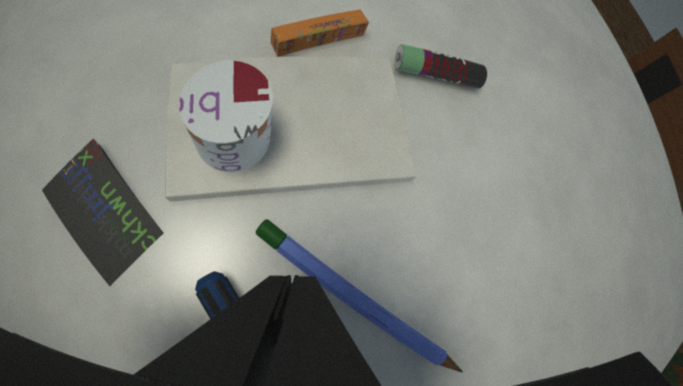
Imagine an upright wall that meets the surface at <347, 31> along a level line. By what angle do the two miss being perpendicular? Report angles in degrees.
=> Approximately 90°.
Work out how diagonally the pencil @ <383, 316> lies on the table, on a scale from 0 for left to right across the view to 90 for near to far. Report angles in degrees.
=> Approximately 37°.
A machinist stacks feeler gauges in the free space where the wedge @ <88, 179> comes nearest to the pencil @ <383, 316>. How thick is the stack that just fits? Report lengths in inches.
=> Approximately 2 inches.
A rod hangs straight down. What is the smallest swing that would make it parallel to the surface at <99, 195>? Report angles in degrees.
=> Approximately 81°.
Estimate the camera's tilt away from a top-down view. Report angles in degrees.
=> Approximately 19°.
